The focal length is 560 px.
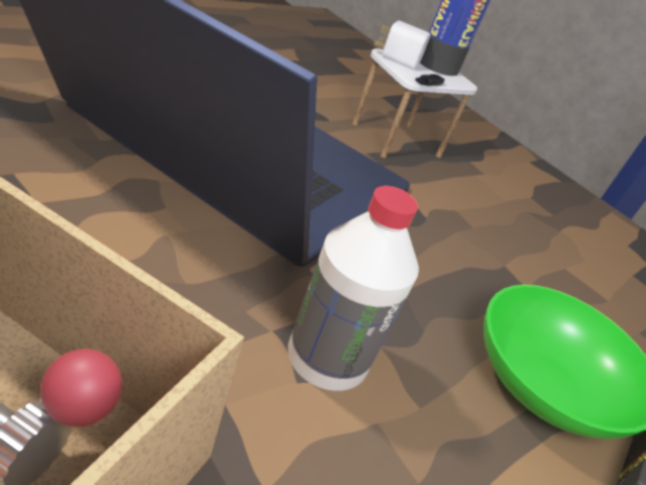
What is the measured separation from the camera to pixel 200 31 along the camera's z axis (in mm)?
385

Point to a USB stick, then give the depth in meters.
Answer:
[430,80], 0.693 meters

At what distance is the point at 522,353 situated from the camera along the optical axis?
0.523 m

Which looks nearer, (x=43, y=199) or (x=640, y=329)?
(x=43, y=199)

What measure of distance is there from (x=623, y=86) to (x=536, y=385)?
2.426 metres

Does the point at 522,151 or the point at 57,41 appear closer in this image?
the point at 57,41

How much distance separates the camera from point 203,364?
0.273 meters

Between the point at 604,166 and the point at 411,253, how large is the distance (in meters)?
2.582

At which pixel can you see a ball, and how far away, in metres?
(81,388), 0.291 metres

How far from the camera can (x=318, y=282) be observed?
39.4 cm

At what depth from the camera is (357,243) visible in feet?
1.211

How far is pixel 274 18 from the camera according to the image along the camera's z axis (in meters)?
1.089

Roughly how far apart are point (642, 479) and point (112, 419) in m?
0.376

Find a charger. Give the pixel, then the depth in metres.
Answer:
[404, 43], 0.715 metres

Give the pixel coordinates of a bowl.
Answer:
(566,362)

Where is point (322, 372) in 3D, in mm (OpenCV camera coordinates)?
(0, 99, 422)

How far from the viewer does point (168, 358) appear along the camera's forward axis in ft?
1.067

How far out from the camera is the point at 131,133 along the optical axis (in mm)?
578

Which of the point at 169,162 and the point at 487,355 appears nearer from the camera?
the point at 487,355

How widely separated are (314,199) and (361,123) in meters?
0.261

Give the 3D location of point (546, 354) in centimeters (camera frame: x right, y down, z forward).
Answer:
(21.4, 10.7, 53.1)
